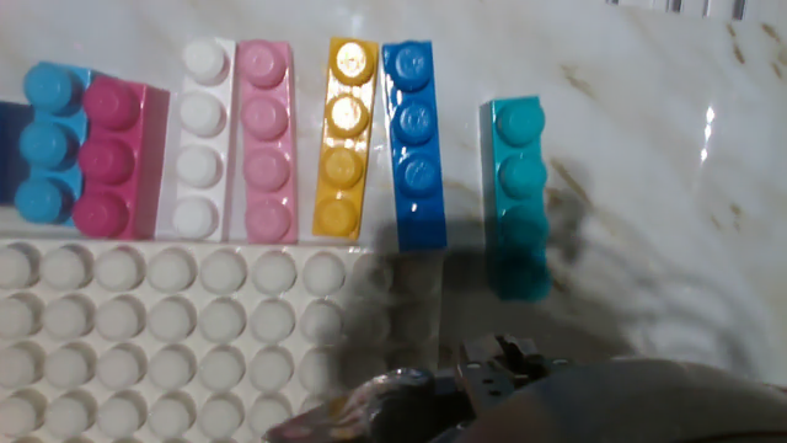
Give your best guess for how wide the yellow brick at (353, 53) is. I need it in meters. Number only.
0.03
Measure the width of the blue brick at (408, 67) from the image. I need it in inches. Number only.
1
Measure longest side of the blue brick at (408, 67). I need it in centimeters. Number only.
13
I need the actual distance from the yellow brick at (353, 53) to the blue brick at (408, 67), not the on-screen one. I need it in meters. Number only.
0.04
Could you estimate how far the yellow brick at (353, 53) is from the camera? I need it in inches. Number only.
14
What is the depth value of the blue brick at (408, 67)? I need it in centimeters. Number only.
33
